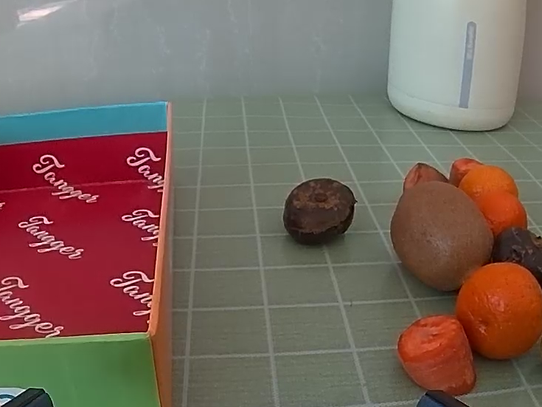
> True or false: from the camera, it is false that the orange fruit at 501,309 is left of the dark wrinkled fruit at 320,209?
true
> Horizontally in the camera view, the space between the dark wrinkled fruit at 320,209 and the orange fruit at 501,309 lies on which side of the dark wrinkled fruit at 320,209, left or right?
right
